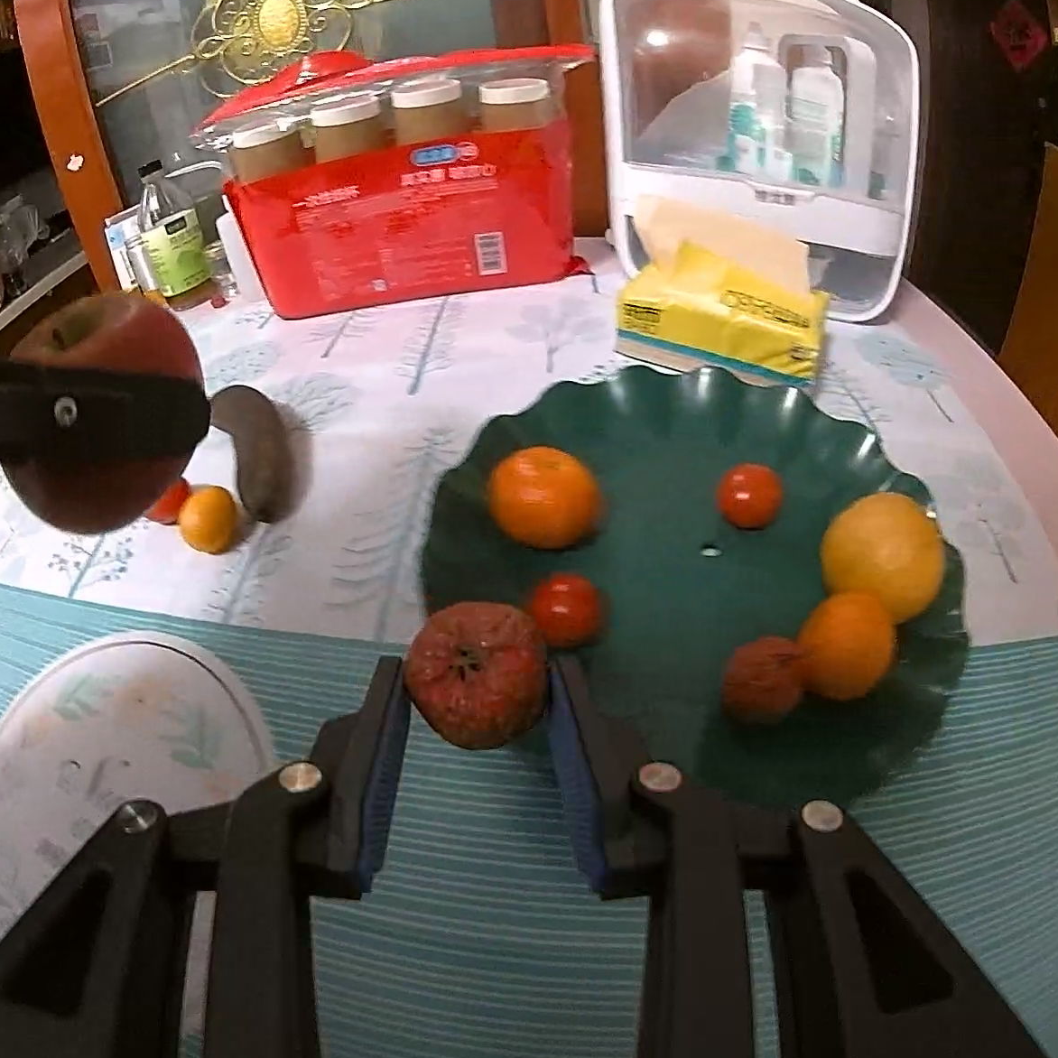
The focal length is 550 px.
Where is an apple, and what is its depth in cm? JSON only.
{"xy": [477, 658], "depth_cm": 10.7}
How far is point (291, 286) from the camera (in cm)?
43.5
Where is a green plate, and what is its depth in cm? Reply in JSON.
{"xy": [692, 585], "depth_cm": 21.3}
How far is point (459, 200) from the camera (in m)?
0.380
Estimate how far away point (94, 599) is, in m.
0.257
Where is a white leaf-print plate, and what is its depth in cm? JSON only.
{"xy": [131, 716], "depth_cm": 20.6}
